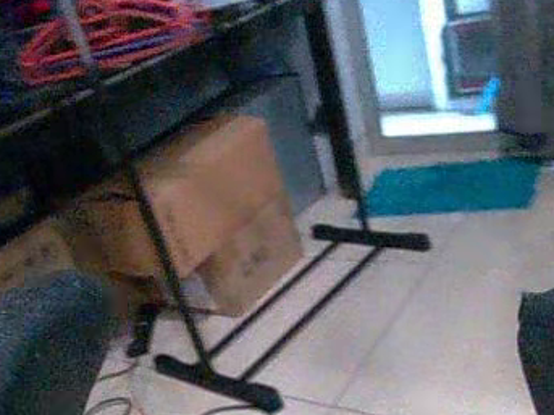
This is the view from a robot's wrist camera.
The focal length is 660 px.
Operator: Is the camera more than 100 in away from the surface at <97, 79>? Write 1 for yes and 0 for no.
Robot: 0
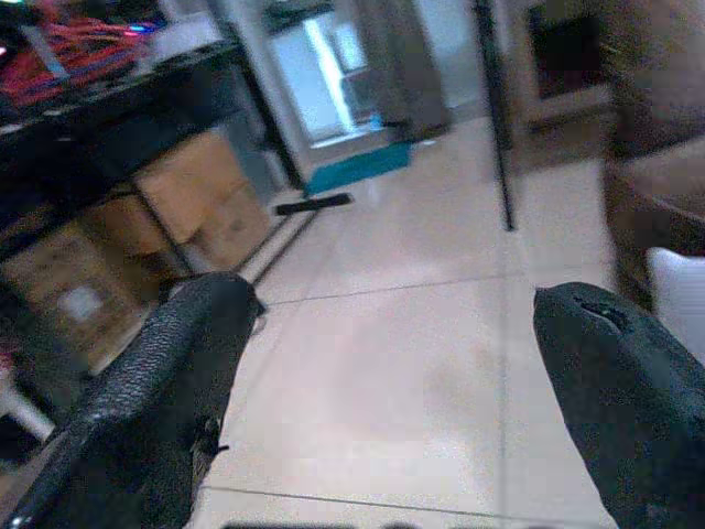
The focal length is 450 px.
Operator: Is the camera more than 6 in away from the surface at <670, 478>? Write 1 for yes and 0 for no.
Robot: 0
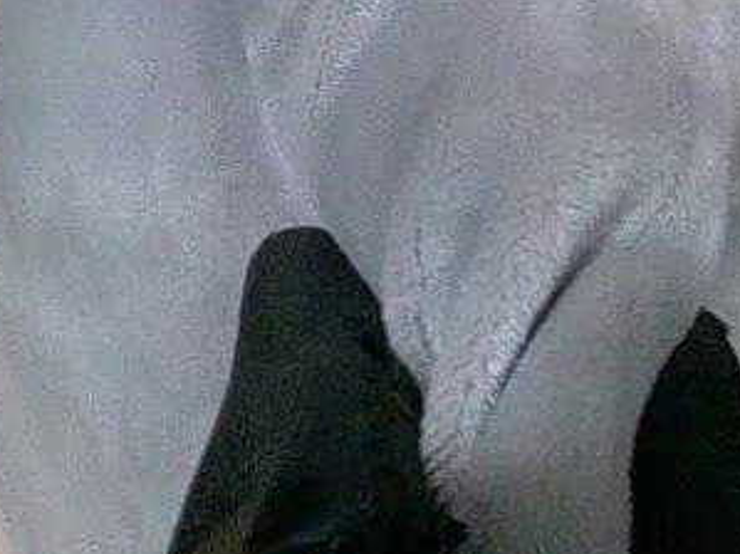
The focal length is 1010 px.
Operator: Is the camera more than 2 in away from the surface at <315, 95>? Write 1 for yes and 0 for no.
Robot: 1
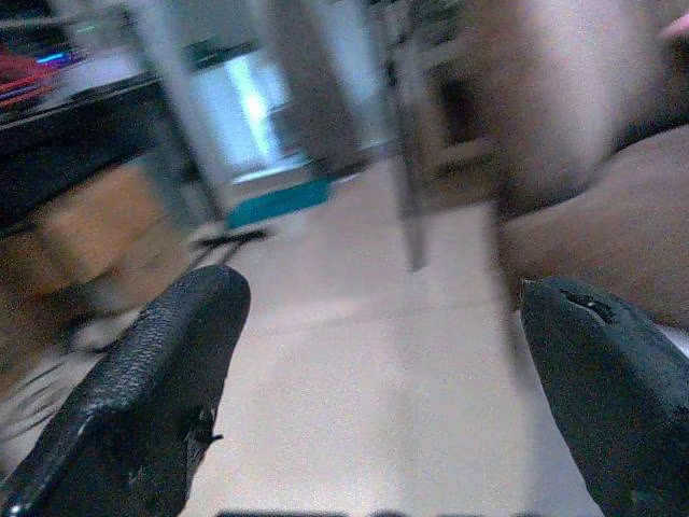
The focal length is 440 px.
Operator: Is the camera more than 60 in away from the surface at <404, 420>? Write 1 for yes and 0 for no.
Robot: 0
